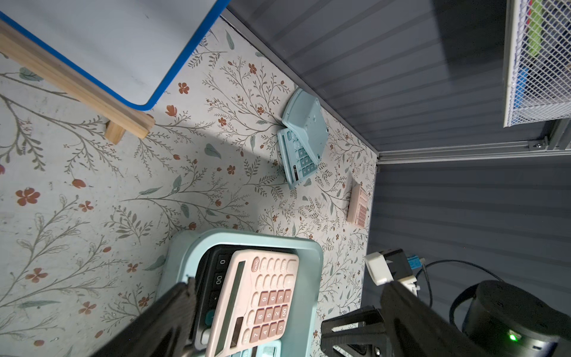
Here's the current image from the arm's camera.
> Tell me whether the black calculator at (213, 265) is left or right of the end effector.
left
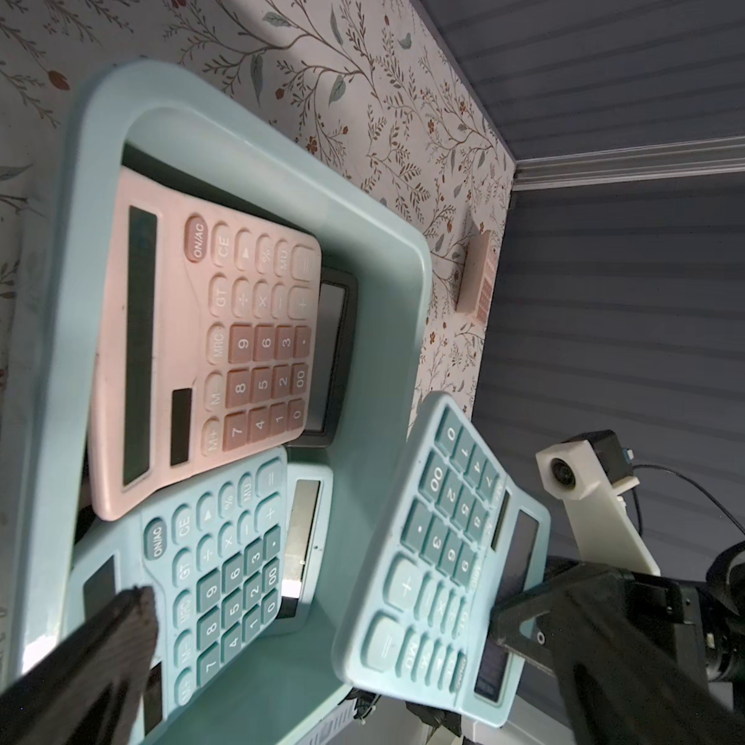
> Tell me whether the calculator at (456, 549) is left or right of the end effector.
right
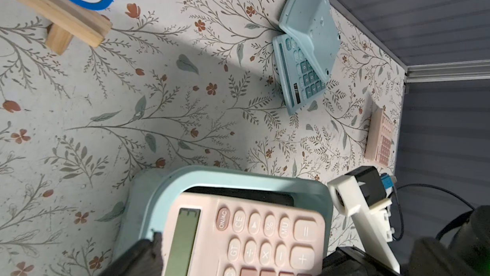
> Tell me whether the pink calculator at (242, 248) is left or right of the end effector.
left
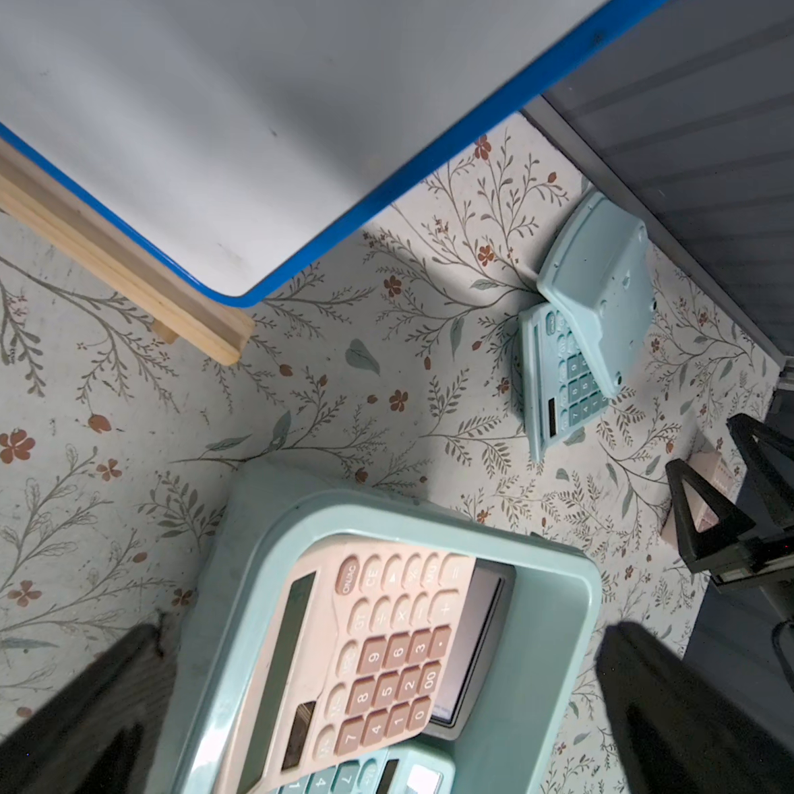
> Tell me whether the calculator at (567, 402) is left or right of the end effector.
right
